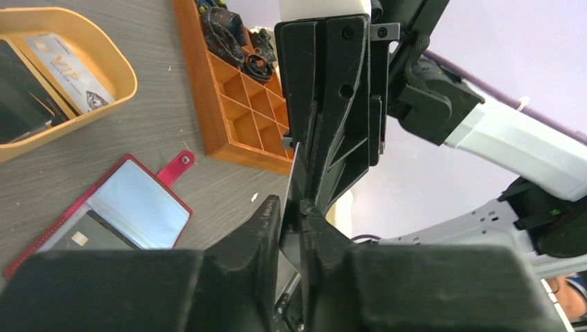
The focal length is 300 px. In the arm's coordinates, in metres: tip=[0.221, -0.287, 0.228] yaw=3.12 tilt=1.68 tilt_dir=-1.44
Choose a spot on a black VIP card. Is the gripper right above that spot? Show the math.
Black VIP card: at (91, 235)
Where the gripper would land: (66, 315)
Error right in the image ≈ -0.020 m, ignoring height (the point only appears right of the landing spot because of the viewpoint)
Error up in the image ≈ 0.058 m
Image right, in the arm's axes = (cos(yaw), sin(yaw)) = (cos(3.12), sin(3.12)) = (-1.000, 0.022)
Image up, in the arm's axes = (-sin(yaw), cos(yaw)) = (-0.022, -1.000)
Move = error right × image right + error up × image up = -0.020 × (-1.000, 0.022) + 0.058 × (-0.022, -1.000) = (0.019, -0.058) m
Goal = tip + move = (0.221, -0.287) + (0.019, -0.058) = (0.240, -0.345) m
Distance to move = √(0.019² + (-0.058)²) = 0.061 m
Lined up (within 0.02 m)? 0.061 ≥ 0.02, so no
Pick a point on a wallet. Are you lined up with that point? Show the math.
Wallet: at (129, 214)
Where the gripper would land: (66, 315)
Error right in the image ≈ 0.000 m
Error up in the image ≈ 0.095 m
Image right, in the arm's axes = (cos(yaw), sin(yaw)) = (cos(3.12), sin(3.12)) = (-1.000, 0.022)
Image up, in the arm's axes = (-sin(yaw), cos(yaw)) = (-0.022, -1.000)
Move = error right × image right + error up × image up = 0.000 × (-1.000, 0.022) + 0.095 × (-0.022, -1.000) = (-0.002, -0.095) m
Goal = tip + move = (0.221, -0.287) + (-0.002, -0.095) = (0.219, -0.382) m
Distance to move = √((-0.002)² + (-0.095)²) = 0.095 m
Lined up (within 0.02 m)? 0.095 ≥ 0.02, so no
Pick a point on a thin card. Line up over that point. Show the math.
Thin card: at (78, 82)
Where the gripper would land: (66, 315)
Error right in the image ≈ -0.114 m, ignoring height (the point only appears right of the landing spot because of the viewpoint)
Error up in the image ≈ 0.187 m
Image right, in the arm's axes = (cos(yaw), sin(yaw)) = (cos(3.12), sin(3.12)) = (-1.000, 0.022)
Image up, in the arm's axes = (-sin(yaw), cos(yaw)) = (-0.022, -1.000)
Move = error right × image right + error up × image up = -0.114 × (-1.000, 0.022) + 0.187 × (-0.022, -1.000) = (0.110, -0.190) m
Goal = tip + move = (0.221, -0.287) + (0.110, -0.190) = (0.331, -0.477) m
Distance to move = √(0.110² + (-0.190)²) = 0.220 m
Lined up already (within 0.02 m)? 0.220 ≥ 0.02, so no
